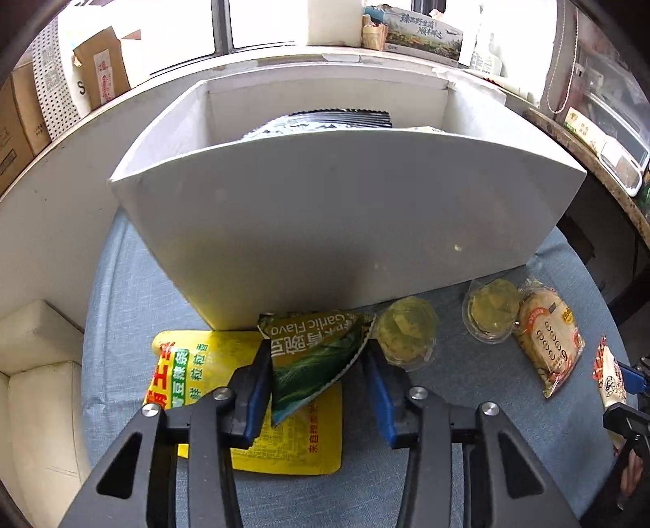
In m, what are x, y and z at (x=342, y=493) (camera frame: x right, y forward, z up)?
(0.012, 0.100, -0.117)

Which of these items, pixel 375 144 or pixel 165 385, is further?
pixel 165 385

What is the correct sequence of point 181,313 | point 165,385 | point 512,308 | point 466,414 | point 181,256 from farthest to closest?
1. point 181,313
2. point 512,308
3. point 165,385
4. point 181,256
5. point 466,414

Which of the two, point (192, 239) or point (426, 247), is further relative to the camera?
point (426, 247)

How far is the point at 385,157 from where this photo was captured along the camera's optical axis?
0.241 feet

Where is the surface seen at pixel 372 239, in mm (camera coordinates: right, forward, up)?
(23, 107, 19)

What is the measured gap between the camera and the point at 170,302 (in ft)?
0.542

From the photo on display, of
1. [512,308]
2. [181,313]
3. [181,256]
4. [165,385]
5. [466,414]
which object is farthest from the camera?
[181,313]

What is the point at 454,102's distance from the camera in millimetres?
213

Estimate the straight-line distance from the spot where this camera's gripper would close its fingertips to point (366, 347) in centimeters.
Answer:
3.0

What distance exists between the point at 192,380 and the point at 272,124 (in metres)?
0.143

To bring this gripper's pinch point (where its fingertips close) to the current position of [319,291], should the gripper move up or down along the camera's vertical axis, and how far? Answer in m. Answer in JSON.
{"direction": "up", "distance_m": 0.029}

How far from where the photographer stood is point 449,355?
0.145 metres

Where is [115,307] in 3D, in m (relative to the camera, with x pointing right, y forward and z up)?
(-0.177, 0.161, -0.022)

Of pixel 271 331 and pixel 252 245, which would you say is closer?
pixel 252 245

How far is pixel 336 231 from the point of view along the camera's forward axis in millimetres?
98

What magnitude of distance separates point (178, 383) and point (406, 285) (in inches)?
5.84

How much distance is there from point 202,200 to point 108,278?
0.659ft

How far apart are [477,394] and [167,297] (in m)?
0.234

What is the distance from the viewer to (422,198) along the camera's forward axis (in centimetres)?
9.2

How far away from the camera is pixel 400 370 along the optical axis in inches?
3.65

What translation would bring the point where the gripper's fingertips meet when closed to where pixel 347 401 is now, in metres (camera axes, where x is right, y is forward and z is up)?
(0.016, 0.001, -0.034)

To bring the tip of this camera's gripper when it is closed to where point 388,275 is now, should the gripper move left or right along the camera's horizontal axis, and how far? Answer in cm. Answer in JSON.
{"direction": "right", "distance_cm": 3.9}

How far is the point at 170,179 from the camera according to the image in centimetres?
6.1

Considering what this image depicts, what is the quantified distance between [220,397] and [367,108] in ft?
0.956

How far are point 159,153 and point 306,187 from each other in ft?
0.263

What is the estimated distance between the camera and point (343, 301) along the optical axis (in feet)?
0.494
